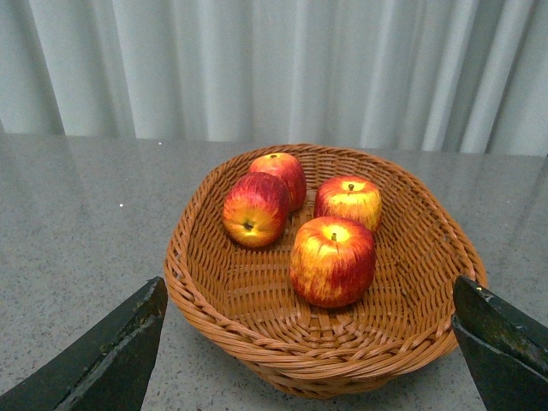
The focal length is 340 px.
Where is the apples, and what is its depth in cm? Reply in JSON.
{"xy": [333, 261], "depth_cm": 24.5}
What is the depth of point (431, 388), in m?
0.233
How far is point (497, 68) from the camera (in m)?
0.576
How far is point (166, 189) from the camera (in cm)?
49.4
